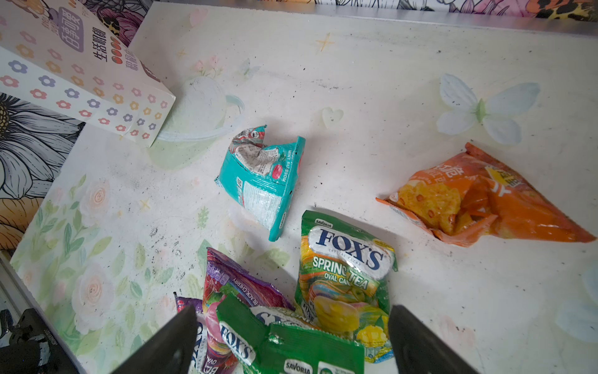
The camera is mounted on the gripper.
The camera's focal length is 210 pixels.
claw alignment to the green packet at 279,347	1 cm left, then 9 cm down
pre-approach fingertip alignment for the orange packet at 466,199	16 cm right, then 0 cm up
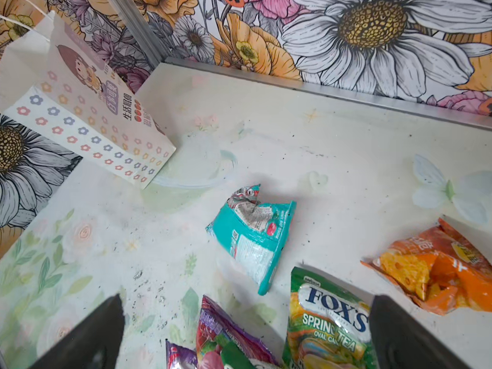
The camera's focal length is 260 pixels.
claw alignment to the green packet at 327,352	9 cm right, then 22 cm down
